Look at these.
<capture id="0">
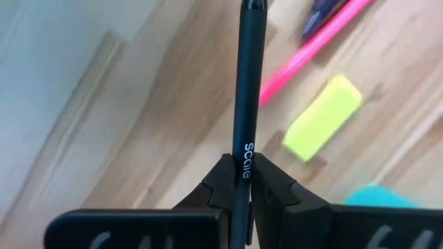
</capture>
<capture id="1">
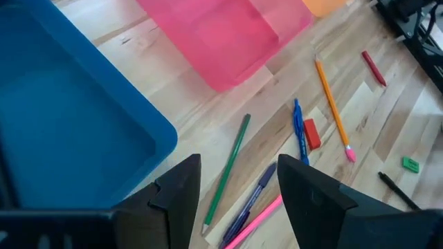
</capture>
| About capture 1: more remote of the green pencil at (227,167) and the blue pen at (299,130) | the blue pen |
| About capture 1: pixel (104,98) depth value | 27 cm |
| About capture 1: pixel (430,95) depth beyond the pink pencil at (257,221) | 23 cm |
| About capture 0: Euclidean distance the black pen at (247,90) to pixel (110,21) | 7 cm |
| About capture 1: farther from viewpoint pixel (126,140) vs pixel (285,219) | pixel (285,219) |
